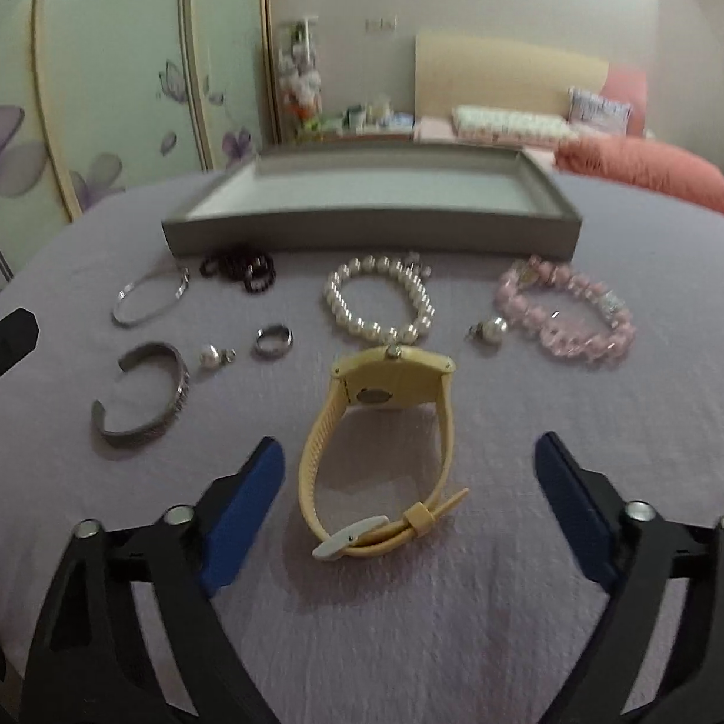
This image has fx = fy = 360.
Q: If the yellow watch located at 392,377 and the silver cuff located at 150,430 traded places, would the yellow watch located at 392,377 then be on the right or left of the silver cuff located at 150,430 in the photo?
A: Left.
Q: Starting your eye at the yellow watch located at 392,377 in the image and moving it to the silver cuff located at 150,430, does your gaze move left or right?
A: Left.
